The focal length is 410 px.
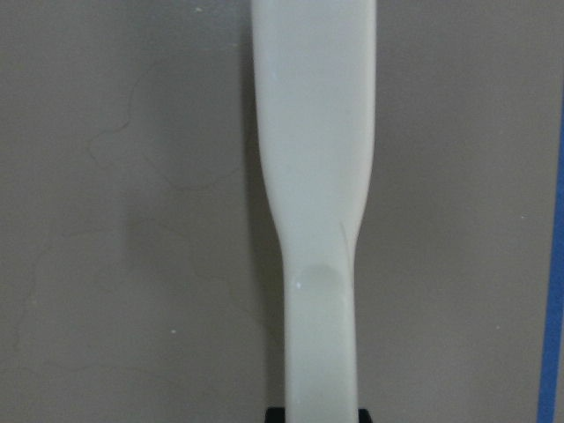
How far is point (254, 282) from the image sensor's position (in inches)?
8.36

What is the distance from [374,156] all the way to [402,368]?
11.6cm

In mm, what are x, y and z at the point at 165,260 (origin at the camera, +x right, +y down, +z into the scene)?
(-60, 26, 209)

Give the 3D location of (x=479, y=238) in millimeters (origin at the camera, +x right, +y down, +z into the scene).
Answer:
(105, 15, 218)

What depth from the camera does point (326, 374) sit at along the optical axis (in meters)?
0.131

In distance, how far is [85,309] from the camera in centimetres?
20.8

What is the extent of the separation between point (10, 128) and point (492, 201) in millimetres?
248

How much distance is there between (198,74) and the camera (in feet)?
0.662

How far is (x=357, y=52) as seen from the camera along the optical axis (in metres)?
0.139

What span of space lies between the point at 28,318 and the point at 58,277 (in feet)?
0.087

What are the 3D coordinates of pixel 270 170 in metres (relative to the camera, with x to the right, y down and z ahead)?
(-0.004, -0.014, 0.141)

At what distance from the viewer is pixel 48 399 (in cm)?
21.0

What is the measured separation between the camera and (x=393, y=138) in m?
0.211

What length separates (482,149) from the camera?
0.214 m

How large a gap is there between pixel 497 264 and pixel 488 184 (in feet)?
0.144

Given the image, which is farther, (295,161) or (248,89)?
(248,89)

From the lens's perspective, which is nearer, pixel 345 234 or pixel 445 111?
pixel 345 234

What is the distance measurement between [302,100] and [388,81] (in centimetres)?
9.0

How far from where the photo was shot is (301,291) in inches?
5.34

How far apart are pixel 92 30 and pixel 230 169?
9.4cm
